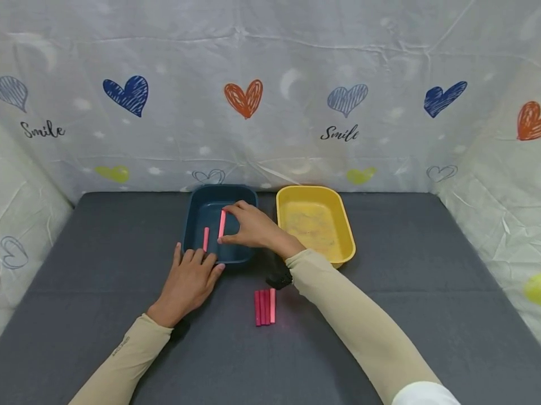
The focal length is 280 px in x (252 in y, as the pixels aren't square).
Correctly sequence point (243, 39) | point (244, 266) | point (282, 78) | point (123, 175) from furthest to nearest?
point (123, 175), point (244, 266), point (282, 78), point (243, 39)

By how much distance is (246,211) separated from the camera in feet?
1.779

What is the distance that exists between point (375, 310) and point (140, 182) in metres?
0.611

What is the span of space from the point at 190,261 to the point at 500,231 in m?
0.684

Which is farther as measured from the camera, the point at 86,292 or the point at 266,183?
the point at 266,183

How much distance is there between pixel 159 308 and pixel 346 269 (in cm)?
39.9

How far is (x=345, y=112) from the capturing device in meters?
0.569

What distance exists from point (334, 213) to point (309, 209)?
65 mm

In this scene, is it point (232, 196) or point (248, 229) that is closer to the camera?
point (248, 229)

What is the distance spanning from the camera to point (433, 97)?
1.886 ft

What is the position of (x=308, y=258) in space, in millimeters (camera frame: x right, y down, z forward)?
(61, 101, 451)

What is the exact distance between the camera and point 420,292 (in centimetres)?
60.8

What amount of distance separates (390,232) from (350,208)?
125 mm

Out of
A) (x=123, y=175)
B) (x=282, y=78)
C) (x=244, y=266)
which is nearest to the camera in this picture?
(x=282, y=78)

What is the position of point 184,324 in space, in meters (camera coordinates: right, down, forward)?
(-0.160, 0.252, 0.513)

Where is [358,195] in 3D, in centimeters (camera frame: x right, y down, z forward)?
(25.5, -2.1, 80.9)

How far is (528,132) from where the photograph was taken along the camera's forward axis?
55.2 centimetres

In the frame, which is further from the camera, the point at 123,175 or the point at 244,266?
the point at 123,175

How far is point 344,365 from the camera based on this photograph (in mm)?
498

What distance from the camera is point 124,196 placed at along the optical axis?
29.44 inches

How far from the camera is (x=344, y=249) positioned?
63.6cm

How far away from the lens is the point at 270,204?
28.82 inches

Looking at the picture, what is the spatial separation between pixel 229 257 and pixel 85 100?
1.440 feet
